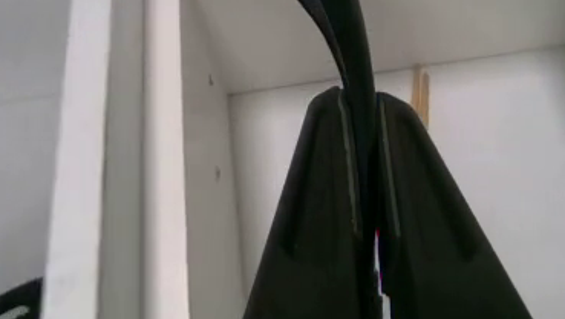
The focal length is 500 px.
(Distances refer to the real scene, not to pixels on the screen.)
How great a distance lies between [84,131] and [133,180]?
30 millimetres

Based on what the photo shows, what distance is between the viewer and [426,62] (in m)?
0.361

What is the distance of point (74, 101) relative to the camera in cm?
18.5

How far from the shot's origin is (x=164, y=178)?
0.216m

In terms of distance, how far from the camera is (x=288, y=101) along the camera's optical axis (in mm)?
375

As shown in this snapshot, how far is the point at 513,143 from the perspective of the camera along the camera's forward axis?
348mm

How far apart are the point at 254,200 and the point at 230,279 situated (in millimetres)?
79

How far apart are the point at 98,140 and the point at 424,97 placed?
0.824ft

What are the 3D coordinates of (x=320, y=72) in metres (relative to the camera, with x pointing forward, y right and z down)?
(0.365, 0.028, -0.064)

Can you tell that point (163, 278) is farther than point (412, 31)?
No

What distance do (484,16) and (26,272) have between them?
734 mm

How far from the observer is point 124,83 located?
8.21 inches

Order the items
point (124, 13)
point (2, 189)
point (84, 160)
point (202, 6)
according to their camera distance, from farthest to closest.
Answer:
point (2, 189) → point (202, 6) → point (124, 13) → point (84, 160)

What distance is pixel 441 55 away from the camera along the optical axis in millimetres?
355

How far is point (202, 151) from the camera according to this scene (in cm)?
26.3

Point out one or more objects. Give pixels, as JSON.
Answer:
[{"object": "thin wooden stick", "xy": [421, 98]}]

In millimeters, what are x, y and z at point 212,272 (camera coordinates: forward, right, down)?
(239, -32, 51)

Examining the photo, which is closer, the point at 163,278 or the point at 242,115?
the point at 163,278
